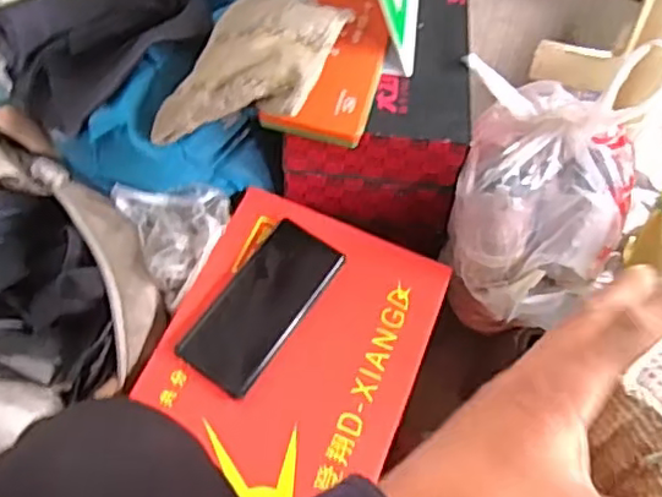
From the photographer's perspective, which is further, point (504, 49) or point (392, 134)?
point (504, 49)

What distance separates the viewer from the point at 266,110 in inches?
23.30

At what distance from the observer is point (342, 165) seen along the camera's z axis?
67.2cm

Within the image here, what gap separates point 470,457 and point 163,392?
0.39 meters

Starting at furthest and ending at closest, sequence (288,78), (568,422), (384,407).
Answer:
(384,407) → (288,78) → (568,422)

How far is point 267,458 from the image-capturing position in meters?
0.62

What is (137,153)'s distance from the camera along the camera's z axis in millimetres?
639

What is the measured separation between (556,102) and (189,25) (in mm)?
357

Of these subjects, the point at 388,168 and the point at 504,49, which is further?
the point at 504,49

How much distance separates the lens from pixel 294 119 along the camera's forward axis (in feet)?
1.94

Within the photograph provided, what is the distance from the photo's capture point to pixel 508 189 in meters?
0.63

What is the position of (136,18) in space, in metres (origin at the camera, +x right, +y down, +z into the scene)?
(-0.182, -0.216, 0.666)

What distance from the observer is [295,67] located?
1.878ft

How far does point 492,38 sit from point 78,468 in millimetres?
797

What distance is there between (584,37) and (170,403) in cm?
73.9

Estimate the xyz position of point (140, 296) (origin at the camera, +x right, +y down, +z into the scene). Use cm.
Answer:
(-16.9, 4.1, 66.3)

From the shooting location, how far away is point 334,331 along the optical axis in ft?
2.15

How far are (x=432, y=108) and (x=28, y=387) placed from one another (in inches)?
16.16

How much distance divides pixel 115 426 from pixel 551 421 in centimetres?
19.2

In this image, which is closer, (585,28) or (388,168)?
(388,168)

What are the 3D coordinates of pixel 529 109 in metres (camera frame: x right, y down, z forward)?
(0.193, -0.136, 0.690)

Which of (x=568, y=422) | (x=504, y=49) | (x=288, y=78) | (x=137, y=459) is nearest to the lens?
(x=568, y=422)

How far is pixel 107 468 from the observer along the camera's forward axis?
325 millimetres
